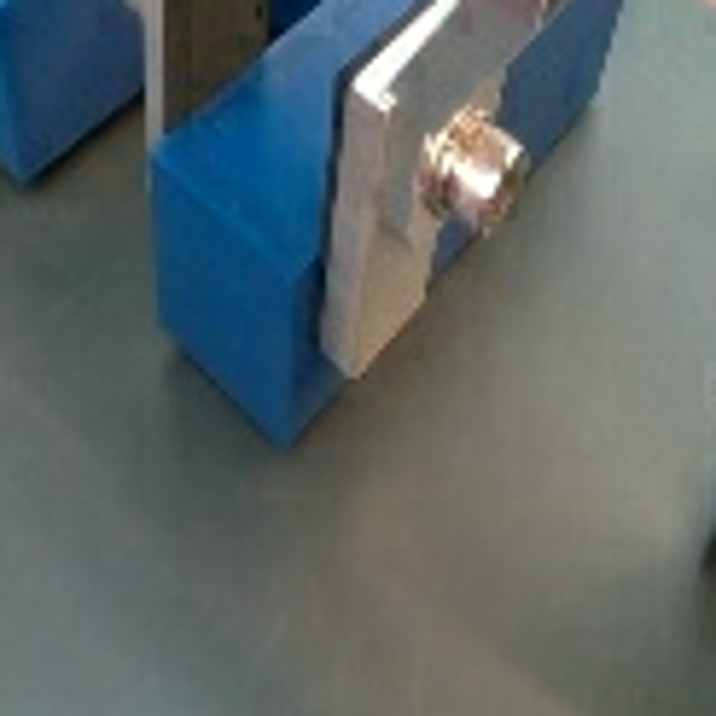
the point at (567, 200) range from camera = 19.0 cm
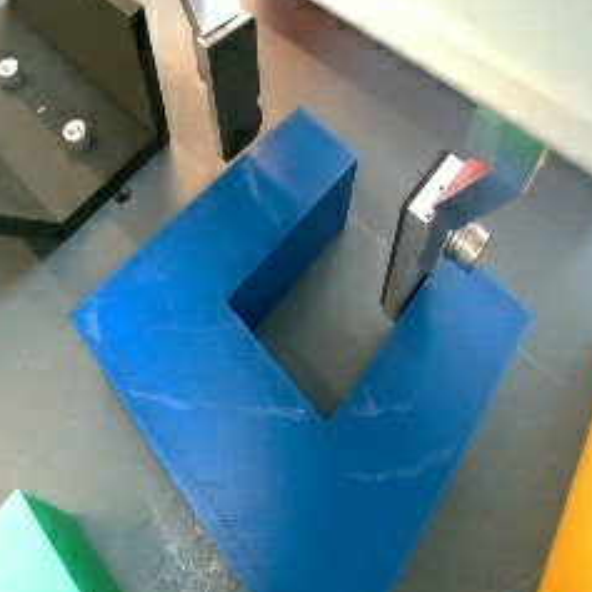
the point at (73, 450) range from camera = 12.6 cm
